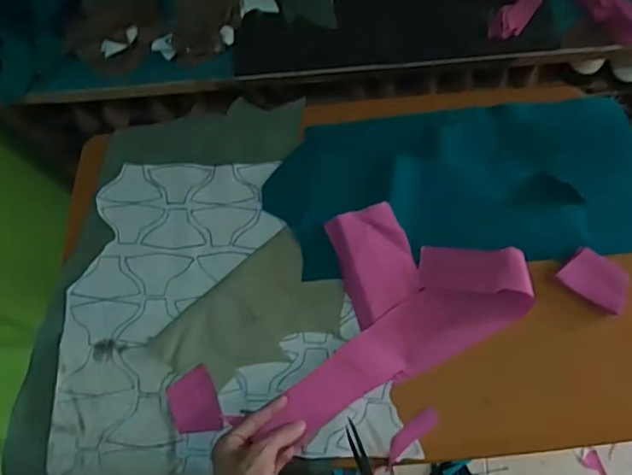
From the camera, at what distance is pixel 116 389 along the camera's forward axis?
26.08 inches

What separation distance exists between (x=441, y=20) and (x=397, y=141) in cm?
40.6

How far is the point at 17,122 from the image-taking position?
3.659 feet

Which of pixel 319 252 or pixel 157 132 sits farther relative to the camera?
pixel 157 132

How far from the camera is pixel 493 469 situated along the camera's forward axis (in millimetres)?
1261

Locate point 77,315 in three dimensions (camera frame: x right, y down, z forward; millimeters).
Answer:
(-309, 101, 697)

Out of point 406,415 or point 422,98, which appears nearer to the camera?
point 406,415

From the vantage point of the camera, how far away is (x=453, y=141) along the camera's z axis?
70.5cm

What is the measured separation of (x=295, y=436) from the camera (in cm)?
57.4

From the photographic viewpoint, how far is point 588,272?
64.3 centimetres

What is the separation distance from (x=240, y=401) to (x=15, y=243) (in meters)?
0.795

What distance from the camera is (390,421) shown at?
2.066 ft

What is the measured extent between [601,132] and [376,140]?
0.300m

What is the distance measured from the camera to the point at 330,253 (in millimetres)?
698

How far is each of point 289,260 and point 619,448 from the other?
1.012 metres

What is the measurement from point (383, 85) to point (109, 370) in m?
0.735

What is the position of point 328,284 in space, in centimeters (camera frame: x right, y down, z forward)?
(1.6, 6.1, 68.8)

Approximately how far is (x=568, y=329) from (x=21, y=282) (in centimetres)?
110.3

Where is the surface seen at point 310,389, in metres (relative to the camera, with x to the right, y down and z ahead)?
(-0.006, 0.173, 0.613)

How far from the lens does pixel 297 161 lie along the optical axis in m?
0.739

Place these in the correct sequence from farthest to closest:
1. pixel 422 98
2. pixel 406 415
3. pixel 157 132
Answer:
pixel 422 98 → pixel 157 132 → pixel 406 415

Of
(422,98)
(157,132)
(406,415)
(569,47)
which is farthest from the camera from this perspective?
(422,98)
